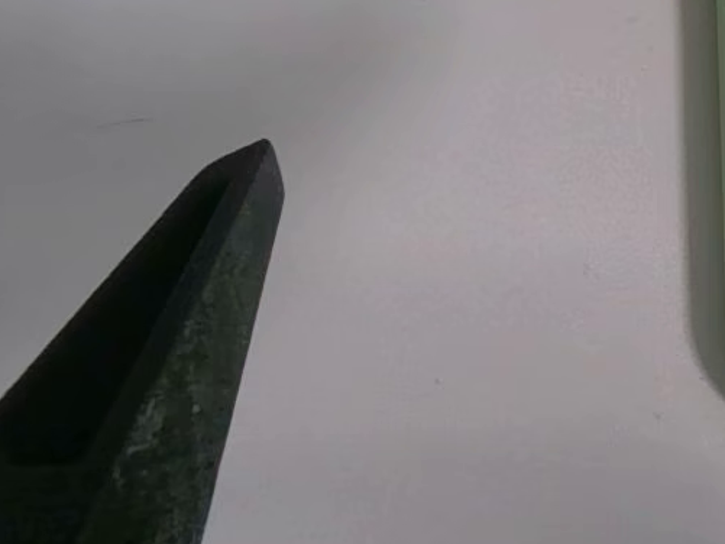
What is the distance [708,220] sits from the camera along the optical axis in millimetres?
238

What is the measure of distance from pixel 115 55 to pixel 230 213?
5.30 inches

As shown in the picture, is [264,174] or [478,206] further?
[478,206]

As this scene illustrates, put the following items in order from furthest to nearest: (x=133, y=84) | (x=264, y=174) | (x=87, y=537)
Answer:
1. (x=133, y=84)
2. (x=264, y=174)
3. (x=87, y=537)

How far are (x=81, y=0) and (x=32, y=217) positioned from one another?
5.1 centimetres

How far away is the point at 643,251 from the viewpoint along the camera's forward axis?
0.24 meters

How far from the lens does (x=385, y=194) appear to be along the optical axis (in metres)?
0.23

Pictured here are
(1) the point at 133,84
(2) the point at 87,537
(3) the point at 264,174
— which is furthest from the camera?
(1) the point at 133,84

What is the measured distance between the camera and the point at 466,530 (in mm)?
243

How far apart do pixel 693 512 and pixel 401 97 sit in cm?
13.5

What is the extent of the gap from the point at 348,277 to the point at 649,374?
0.08m

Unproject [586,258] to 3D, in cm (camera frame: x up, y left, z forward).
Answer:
(0.3, -5.8, 23.8)

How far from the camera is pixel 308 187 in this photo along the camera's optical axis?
0.768 ft

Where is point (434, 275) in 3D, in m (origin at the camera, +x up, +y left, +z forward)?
(-0.001, -0.019, 0.237)

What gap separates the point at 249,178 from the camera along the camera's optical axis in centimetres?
11.6

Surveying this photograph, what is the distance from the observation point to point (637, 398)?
241mm

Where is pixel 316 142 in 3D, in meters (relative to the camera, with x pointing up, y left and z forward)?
(0.032, 0.010, 0.233)

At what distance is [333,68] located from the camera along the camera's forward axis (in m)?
0.23

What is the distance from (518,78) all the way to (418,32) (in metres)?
0.03

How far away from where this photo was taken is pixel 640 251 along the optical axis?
238 mm

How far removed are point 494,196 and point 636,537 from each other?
0.10 m

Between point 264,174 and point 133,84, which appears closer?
point 264,174
